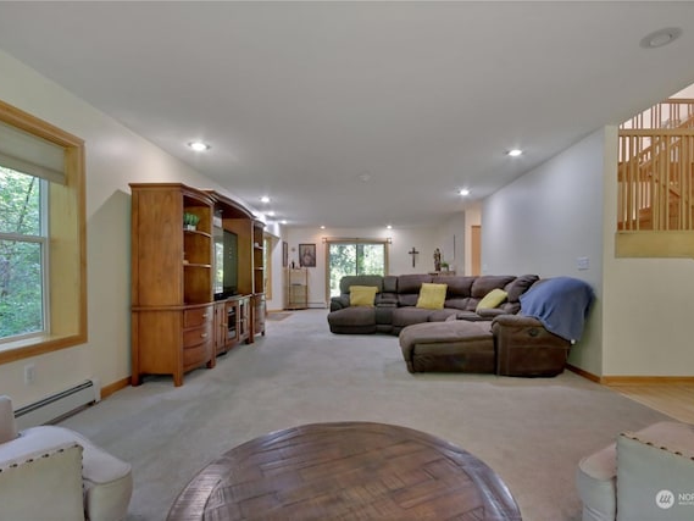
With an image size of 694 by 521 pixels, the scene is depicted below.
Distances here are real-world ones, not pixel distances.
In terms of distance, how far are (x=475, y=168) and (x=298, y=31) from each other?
325cm

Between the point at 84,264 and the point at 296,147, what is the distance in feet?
7.24

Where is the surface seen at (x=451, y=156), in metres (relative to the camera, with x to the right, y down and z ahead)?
(1.26, -1.24, 3.99)

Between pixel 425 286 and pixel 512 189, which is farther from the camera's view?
pixel 425 286

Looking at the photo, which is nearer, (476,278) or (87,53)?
(87,53)

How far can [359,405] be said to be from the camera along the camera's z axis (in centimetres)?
264

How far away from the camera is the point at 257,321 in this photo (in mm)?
5497

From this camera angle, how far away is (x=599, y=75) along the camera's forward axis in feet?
7.50

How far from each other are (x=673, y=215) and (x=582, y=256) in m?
1.07

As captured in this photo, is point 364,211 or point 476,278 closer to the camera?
point 476,278

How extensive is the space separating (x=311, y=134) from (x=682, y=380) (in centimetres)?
424

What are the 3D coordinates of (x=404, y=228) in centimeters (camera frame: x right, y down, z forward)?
(181, -99, 1050)

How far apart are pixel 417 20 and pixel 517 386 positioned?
304 cm

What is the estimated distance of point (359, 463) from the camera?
3.64ft

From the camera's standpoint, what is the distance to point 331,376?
3409 mm

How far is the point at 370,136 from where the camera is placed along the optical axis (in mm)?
3385

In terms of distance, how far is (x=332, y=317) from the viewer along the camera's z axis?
5818 mm

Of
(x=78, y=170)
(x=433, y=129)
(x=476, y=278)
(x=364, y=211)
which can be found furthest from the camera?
(x=364, y=211)

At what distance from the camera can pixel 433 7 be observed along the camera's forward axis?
1.70 metres

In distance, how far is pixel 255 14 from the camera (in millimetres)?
1774

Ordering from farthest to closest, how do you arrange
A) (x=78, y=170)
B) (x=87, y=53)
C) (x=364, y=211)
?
(x=364, y=211)
(x=78, y=170)
(x=87, y=53)

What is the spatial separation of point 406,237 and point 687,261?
25.1ft

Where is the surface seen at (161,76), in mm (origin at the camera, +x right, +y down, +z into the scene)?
(-1276, -1272, 2365)
